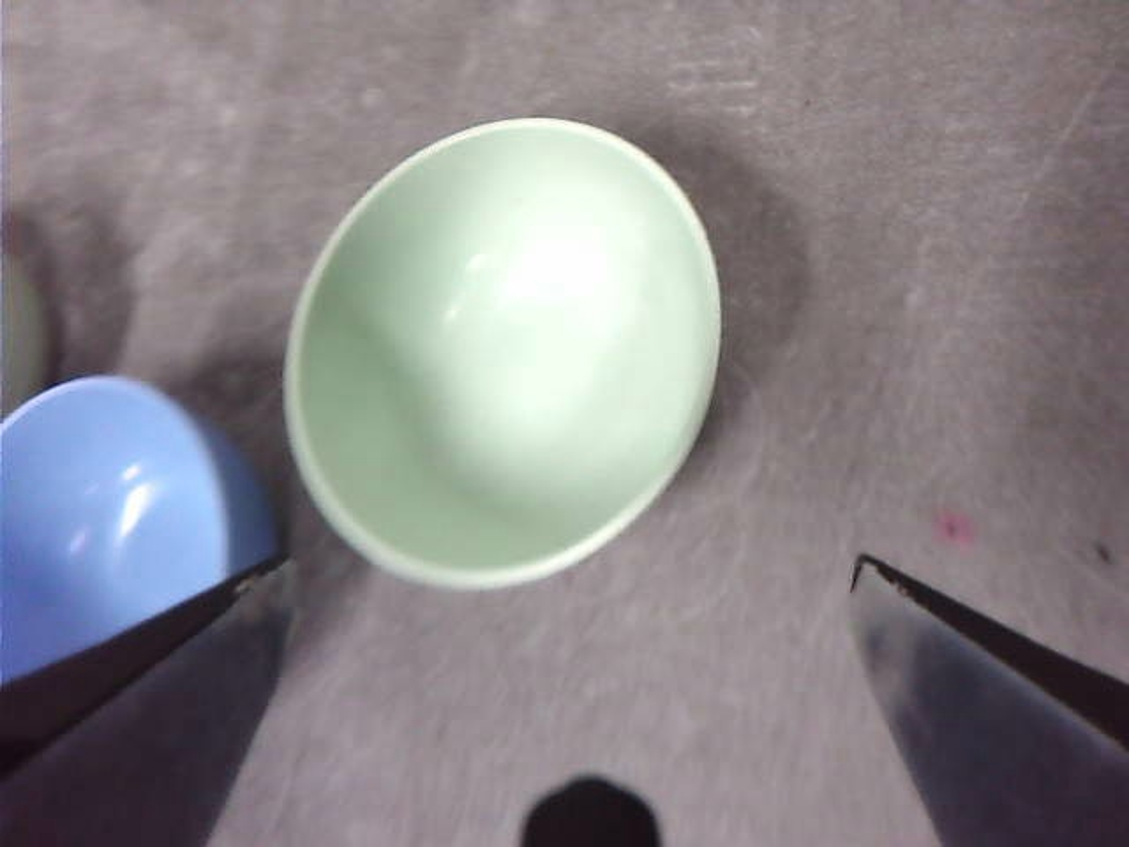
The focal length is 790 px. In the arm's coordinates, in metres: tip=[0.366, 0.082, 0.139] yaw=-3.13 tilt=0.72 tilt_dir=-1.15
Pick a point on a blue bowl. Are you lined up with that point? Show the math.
Blue bowl: pixel (117, 512)
Where the gripper would land if it went straight down: (707, 609)
Gap right in the picture ≈ -0.242 m
Gap up in the picture ≈ 0.041 m
Picture right, in the arm's axes = (cos(yaw), sin(yaw)) = (cos(-3.13), sin(-3.13)) = (-1.000, -0.012)
Picture up, in the arm's axes = (-sin(yaw), cos(yaw)) = (0.012, -1.000)
Move = gap right · picture right + gap up · picture up = -0.242 · (-1.000, -0.012) + 0.041 · (0.012, -1.000) = (0.242, -0.038) m
Goal = tip + move = (0.366, 0.082) + (0.242, -0.038) = (0.608, 0.044) m
Length of the move = √(0.242² + (-0.038)²) = 0.245 m
Lined up (within 0.02 m)? 0.245 ≥ 0.02, so no
